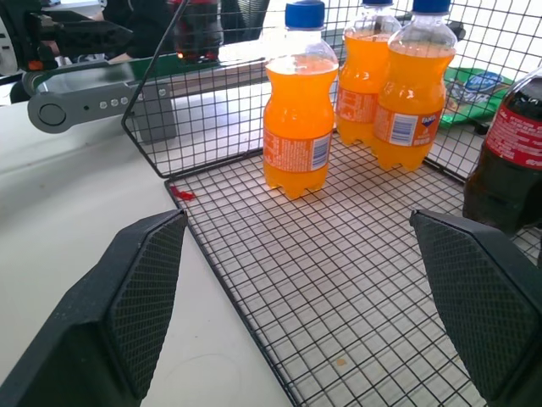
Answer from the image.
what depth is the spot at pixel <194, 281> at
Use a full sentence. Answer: The depth of the spot at pixel <194, 281> is 0.249 m.
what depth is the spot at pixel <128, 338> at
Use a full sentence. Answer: The depth of the spot at pixel <128, 338> is 0.061 m.
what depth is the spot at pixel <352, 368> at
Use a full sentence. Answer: The depth of the spot at pixel <352, 368> is 0.195 m.
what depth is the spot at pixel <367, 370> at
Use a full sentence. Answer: The depth of the spot at pixel <367, 370> is 0.195 m.
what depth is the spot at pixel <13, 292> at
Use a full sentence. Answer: The depth of the spot at pixel <13, 292> is 0.247 m.
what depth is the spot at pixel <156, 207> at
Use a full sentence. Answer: The depth of the spot at pixel <156, 207> is 0.318 m.
